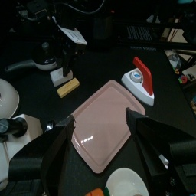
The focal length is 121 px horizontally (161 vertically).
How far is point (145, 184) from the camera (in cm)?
28.4
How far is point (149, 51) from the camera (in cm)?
56.2
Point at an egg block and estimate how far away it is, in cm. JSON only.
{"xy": [67, 88], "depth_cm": 41.5}
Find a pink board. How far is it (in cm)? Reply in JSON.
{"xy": [107, 107], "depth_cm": 39.0}
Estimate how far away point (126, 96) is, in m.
0.412
